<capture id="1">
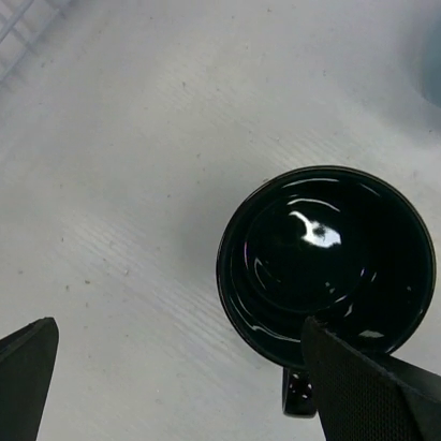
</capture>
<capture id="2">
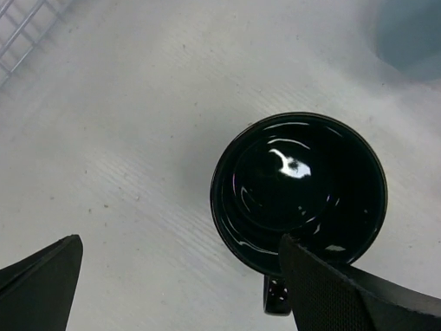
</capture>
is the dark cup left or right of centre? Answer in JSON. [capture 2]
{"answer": "right"}
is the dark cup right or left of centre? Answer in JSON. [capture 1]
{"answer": "right"}
